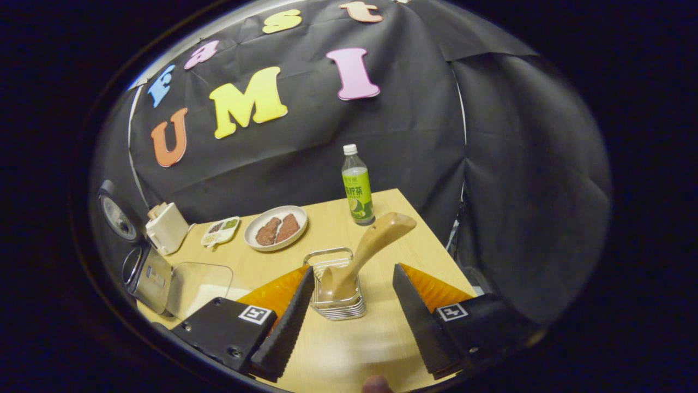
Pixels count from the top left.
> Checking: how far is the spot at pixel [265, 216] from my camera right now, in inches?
Around 21.2 in.
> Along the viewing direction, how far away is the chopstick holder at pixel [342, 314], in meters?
Somewhere near 0.194 m.
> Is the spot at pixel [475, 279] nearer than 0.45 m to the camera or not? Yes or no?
No.
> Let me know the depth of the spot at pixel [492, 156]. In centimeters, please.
53.2 cm, roughly.
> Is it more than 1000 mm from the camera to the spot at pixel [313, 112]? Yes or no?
No.
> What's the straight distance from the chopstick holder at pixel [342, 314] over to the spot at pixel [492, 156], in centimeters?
Roughly 79.8 cm.
